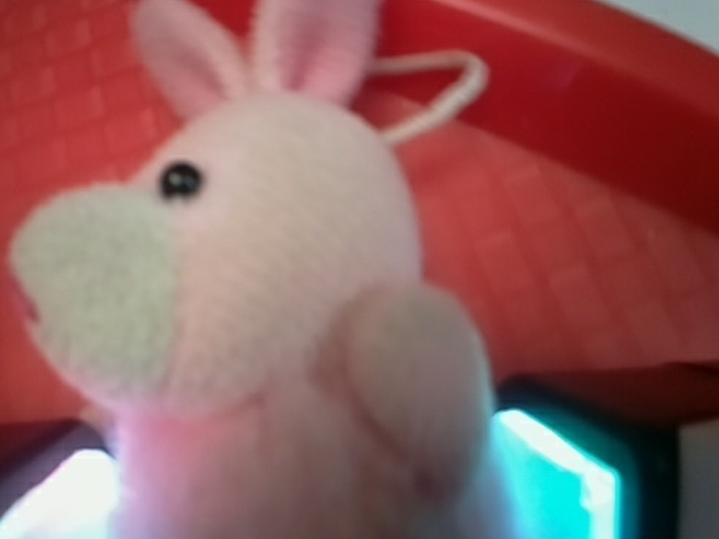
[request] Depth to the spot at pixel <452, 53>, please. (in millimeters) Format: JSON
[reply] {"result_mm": 74}
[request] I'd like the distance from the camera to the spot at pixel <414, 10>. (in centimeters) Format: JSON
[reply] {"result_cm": 7.1}
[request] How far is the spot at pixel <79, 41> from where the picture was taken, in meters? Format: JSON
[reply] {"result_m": 0.081}
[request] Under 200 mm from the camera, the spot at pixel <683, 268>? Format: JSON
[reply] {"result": true}
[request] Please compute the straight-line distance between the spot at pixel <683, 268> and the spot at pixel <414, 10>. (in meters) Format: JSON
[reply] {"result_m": 0.056}
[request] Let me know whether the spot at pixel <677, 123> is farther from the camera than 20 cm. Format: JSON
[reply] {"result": false}
